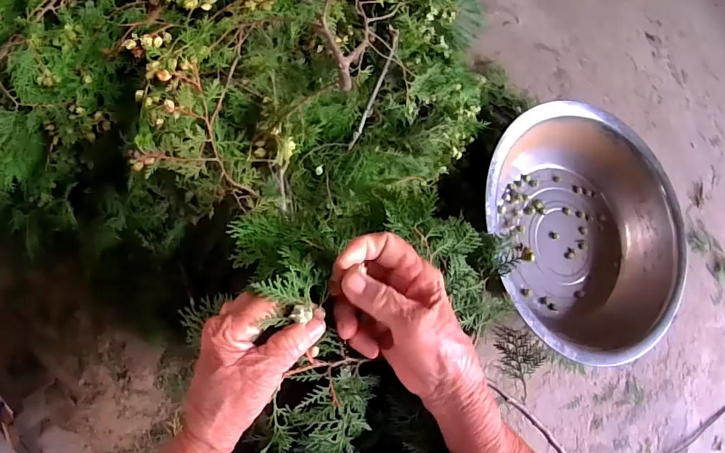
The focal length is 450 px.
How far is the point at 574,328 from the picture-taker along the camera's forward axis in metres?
0.775

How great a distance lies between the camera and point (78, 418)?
693 mm

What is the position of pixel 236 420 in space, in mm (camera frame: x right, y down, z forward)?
(-81, 129, 269)

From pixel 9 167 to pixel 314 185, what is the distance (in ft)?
1.719

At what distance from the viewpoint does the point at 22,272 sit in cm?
72.8

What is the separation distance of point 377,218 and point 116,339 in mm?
623

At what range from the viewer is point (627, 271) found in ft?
2.623

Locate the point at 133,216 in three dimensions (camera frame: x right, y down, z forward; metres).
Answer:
(-0.373, -0.024, 0.665)

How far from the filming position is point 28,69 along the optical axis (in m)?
0.465

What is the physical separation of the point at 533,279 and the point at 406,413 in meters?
0.573

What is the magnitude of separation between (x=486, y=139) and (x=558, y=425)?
558 mm

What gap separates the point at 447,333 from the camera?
289 mm

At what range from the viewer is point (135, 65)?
20.88 inches

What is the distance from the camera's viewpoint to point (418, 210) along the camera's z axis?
0.412m

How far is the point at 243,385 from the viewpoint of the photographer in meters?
0.269

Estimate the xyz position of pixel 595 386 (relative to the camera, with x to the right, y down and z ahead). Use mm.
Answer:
(505, 301, 796)
